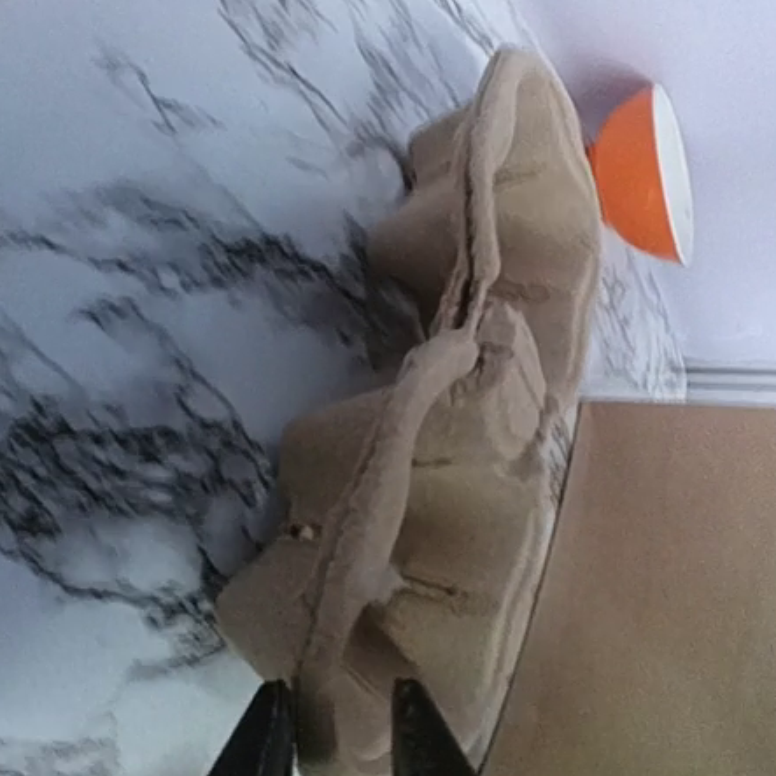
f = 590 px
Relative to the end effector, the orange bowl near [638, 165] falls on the right.
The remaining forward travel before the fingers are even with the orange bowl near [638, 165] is 25.7 centimetres.
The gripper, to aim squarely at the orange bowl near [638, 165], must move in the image up.
